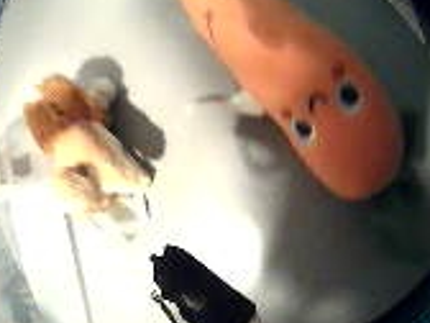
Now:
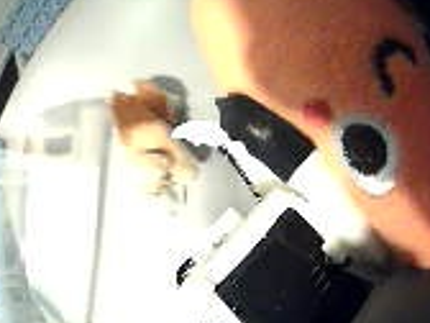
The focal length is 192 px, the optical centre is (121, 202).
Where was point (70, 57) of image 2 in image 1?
[11, 68]
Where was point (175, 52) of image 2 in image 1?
[98, 25]
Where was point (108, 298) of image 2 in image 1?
[104, 318]
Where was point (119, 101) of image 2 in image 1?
[27, 112]
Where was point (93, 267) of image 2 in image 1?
[82, 288]
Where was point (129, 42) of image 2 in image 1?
[53, 33]
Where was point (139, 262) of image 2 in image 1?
[120, 284]
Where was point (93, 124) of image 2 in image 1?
hidden
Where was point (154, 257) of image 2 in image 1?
[133, 278]
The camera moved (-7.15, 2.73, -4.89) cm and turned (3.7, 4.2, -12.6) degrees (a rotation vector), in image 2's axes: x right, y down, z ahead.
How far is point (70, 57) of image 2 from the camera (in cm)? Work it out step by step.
Same point in image 1: (11, 68)
Lens distortion: too large to triangulate
Estimated depth ~ 36.7 cm
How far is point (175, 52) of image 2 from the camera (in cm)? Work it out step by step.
Same point in image 1: (98, 25)
Lens distortion: too large to triangulate
Estimated depth ~ 22.3 cm
